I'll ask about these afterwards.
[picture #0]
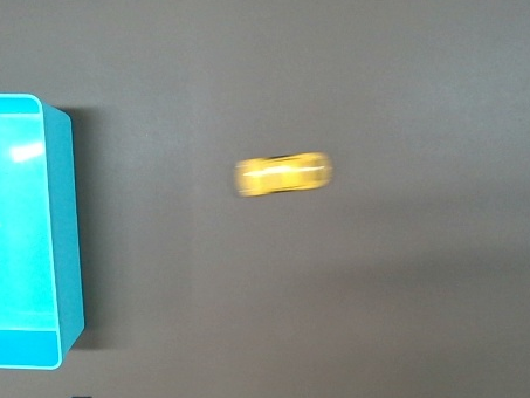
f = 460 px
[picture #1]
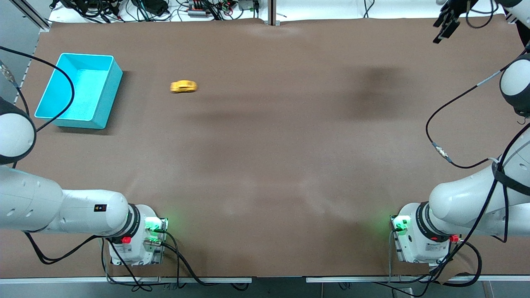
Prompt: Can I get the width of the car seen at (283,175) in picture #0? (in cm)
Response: 4.4

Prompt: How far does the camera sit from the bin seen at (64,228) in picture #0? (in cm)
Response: 56.5

